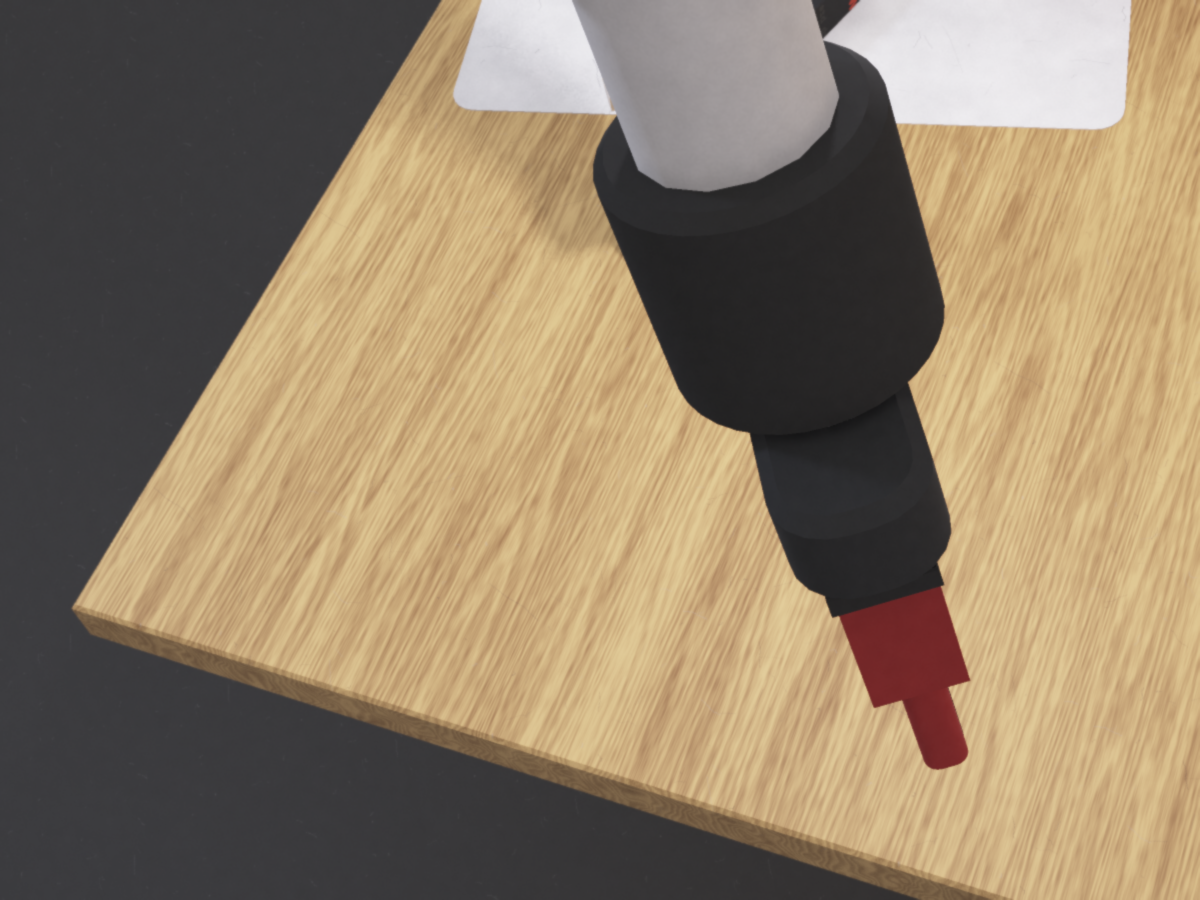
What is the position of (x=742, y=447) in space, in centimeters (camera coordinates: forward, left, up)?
(92.8, -6.8, 0.1)

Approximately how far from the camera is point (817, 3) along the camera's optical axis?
41.42 inches

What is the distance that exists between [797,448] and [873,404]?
0.057ft

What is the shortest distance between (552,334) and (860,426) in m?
0.606

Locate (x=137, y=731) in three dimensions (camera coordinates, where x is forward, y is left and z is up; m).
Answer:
(1.767, 0.420, -0.256)

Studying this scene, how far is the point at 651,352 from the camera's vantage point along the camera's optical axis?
96.9 centimetres

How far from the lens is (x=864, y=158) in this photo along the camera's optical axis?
0.352 m

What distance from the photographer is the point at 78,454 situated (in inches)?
77.18

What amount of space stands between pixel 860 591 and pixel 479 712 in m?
0.505

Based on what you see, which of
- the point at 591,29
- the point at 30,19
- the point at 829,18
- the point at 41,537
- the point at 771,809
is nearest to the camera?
the point at 591,29

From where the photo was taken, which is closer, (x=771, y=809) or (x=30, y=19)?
(x=771, y=809)

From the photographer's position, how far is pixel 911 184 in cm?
37.5

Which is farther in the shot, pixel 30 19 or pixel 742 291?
pixel 30 19

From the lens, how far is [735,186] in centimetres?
35.4

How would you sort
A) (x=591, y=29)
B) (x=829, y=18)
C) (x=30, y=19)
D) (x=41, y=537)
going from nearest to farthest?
(x=591, y=29) < (x=829, y=18) < (x=41, y=537) < (x=30, y=19)

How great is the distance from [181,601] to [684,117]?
2.087 feet

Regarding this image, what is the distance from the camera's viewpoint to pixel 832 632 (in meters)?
0.865

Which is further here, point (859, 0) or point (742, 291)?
point (859, 0)

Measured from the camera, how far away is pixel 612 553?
2.972ft

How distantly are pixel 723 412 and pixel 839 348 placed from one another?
3.0 centimetres

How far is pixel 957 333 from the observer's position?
3.106 feet

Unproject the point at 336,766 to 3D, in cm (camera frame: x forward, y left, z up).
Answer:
(171.5, 23.2, -27.9)

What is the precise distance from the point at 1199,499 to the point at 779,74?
590 millimetres
